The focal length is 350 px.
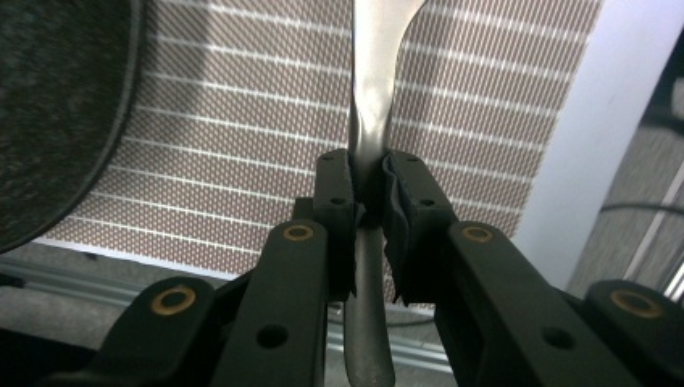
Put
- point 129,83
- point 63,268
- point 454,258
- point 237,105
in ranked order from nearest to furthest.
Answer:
point 454,258 < point 129,83 < point 237,105 < point 63,268

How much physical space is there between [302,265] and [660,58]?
14.4cm

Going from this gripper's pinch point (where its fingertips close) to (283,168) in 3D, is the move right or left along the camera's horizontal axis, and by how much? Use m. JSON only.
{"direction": "left", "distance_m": 0.033}

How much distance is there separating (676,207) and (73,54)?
0.229m

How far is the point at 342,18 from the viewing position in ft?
0.393

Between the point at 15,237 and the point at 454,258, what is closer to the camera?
the point at 454,258

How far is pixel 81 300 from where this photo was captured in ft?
0.527

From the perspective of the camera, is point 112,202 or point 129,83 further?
point 112,202

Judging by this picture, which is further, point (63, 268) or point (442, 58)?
point (63, 268)

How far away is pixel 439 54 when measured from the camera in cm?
12.2

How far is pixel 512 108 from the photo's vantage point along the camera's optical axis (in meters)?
0.128

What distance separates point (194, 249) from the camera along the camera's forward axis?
0.151 metres

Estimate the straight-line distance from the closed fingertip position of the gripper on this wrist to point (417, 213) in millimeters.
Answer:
34

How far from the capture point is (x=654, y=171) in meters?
0.135

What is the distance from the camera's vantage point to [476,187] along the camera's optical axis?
0.138 metres

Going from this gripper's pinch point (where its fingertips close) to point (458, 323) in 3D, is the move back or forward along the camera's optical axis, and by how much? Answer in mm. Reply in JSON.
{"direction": "back", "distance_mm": 39}

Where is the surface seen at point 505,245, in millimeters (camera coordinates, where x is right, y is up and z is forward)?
(34, -11, 72)

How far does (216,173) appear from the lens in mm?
139

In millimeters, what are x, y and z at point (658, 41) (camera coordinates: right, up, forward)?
(108, 52, 119)

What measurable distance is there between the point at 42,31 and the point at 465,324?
152mm

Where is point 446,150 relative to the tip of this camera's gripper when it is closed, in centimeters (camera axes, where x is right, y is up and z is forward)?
(3.0, 1.8, 2.2)

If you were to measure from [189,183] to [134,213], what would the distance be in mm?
29

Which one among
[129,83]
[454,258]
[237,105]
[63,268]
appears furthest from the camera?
[63,268]

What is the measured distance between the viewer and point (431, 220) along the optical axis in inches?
3.12

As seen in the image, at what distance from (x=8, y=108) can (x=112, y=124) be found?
45 millimetres

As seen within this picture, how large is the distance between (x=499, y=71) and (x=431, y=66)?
0.080 ft

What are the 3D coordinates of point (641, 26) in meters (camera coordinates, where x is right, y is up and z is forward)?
(0.101, 0.057, 0.118)
